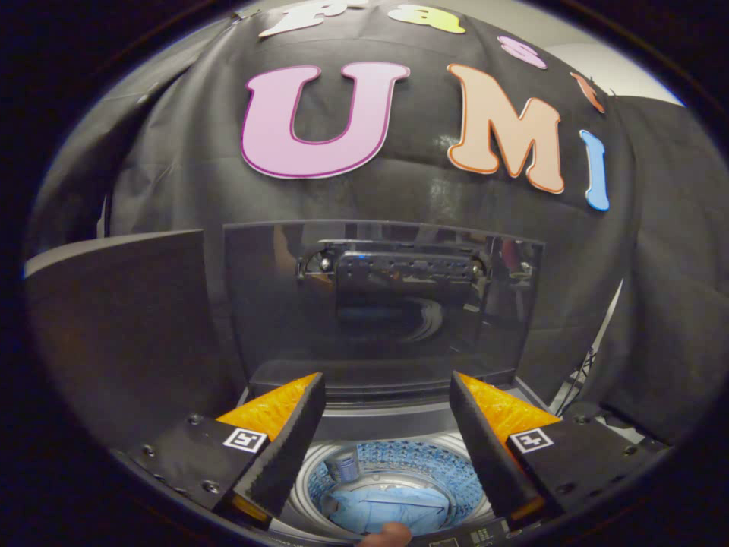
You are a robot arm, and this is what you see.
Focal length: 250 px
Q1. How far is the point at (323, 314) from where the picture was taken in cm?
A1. 23.9cm

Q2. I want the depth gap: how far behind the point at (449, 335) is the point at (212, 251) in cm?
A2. 15.7cm

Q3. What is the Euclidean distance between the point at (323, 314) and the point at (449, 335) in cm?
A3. 13.5cm

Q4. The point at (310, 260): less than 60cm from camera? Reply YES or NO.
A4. YES

